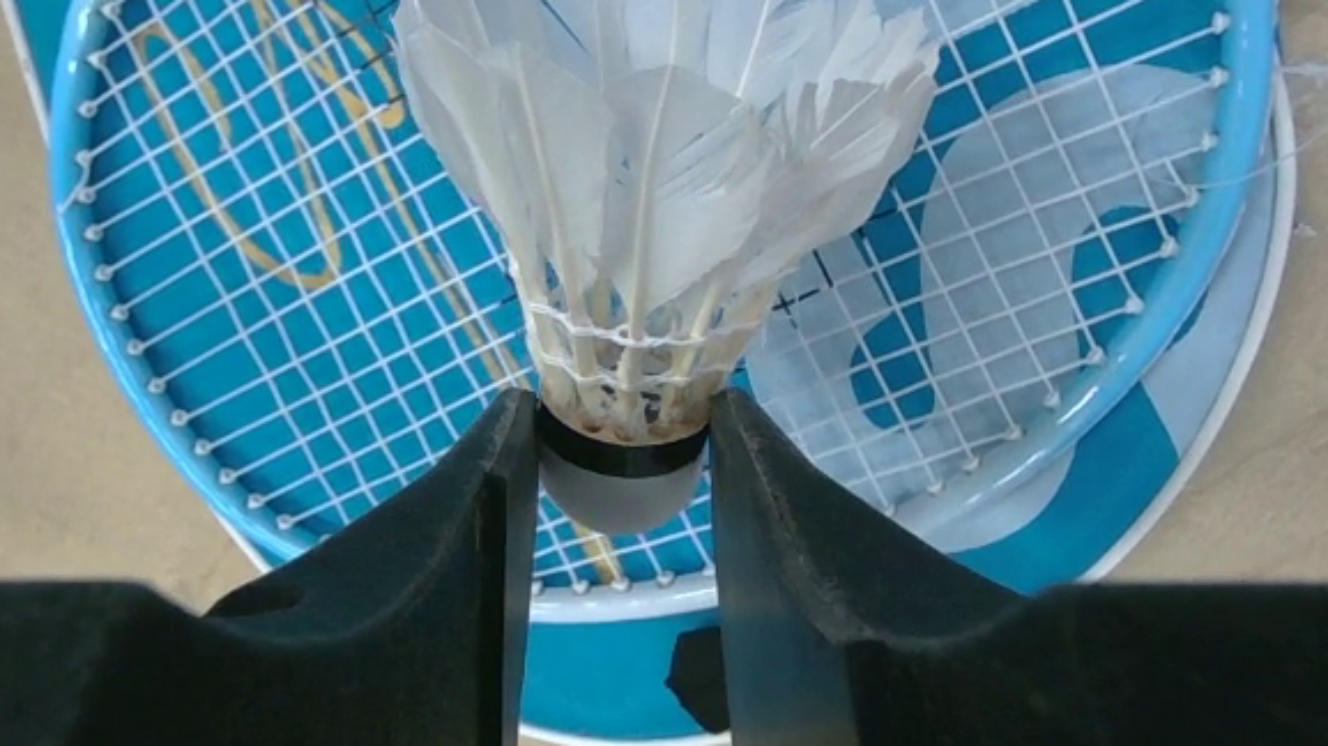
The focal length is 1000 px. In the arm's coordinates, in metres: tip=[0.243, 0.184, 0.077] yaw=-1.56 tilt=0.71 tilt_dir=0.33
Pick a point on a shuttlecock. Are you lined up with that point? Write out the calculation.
Shuttlecock: at (668, 109)
Spot straight below the gripper: (624, 405)
Offset right in the image ≈ 0.012 m
Offset up in the image ≈ 0.045 m
Image right, in the arm's axes = (cos(yaw), sin(yaw)) = (cos(-1.56), sin(-1.56)) = (0.011, -1.000)
Image up, in the arm's axes = (-sin(yaw), cos(yaw)) = (1.000, 0.011)
Move = offset right * image right + offset up * image up = 0.012 * (0.011, -1.000) + 0.045 * (1.000, 0.011) = (0.045, -0.012) m
New position = tip + move = (0.243, 0.184) + (0.045, -0.012) = (0.288, 0.172) m
Length of the move = sqrt(0.045^2 + (-0.012)^2) = 0.047 m
Lined up (within 0.02 m)? 0.047 >= 0.02, so no
